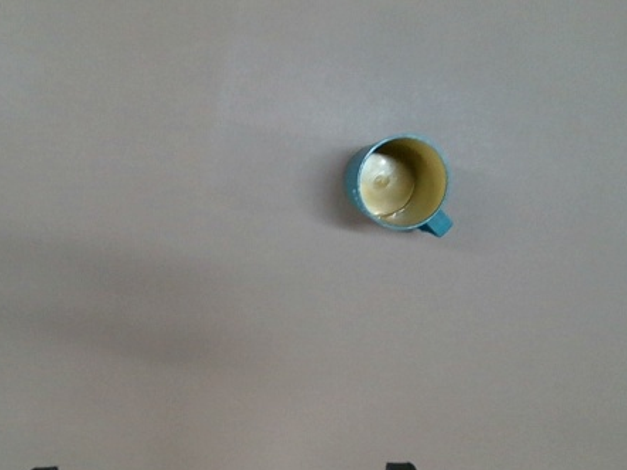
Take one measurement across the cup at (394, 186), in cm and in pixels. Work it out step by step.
Real span ≈ 9.7 cm
Opposite edges: (345, 186), (447, 186)
Span in the image = 447 - 345 = 102 px
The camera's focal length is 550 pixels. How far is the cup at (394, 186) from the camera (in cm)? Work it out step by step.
Depth = focal length · real span / span in the image = 550 · 9.7 / 102 = 52.3 cm
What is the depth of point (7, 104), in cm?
56.2
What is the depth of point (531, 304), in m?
0.590
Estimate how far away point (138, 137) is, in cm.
56.6
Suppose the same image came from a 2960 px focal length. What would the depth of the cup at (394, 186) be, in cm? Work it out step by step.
Depth = focal length · real span / span in the image = 2960 · 9.7 / 102 = 281.5 cm
